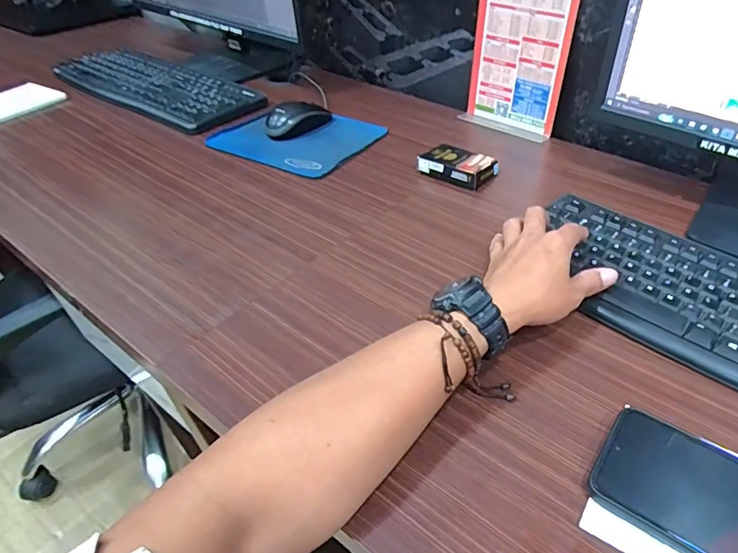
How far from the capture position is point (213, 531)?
0.264 metres

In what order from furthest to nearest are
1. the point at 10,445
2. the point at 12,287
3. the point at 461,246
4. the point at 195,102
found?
the point at 10,445
the point at 12,287
the point at 195,102
the point at 461,246

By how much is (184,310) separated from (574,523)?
1.257 ft

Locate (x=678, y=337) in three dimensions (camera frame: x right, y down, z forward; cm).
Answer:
(26.5, 5.2, 37.7)

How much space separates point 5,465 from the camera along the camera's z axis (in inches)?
49.32

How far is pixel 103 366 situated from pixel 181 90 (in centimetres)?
51.3

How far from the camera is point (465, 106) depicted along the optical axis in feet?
2.664

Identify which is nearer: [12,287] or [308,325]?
[308,325]

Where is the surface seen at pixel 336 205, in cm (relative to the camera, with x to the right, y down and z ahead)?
(-3.6, -8.6, 60.4)

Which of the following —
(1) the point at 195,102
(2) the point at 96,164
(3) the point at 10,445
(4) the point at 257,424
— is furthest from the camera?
(3) the point at 10,445

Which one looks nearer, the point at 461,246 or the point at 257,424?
the point at 257,424

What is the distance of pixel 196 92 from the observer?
877 mm

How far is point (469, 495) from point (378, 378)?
102mm

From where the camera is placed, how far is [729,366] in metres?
0.350

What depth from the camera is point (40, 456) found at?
1170 mm

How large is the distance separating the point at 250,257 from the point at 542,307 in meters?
0.316

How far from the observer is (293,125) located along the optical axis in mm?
752

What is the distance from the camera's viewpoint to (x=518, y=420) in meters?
0.354

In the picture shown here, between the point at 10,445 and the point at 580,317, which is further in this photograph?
the point at 10,445

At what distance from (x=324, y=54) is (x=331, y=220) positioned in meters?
0.572

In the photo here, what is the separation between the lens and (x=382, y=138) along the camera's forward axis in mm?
738

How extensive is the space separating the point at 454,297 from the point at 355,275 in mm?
175

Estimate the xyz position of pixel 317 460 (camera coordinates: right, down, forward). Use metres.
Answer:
(-0.028, 0.108, 0.286)
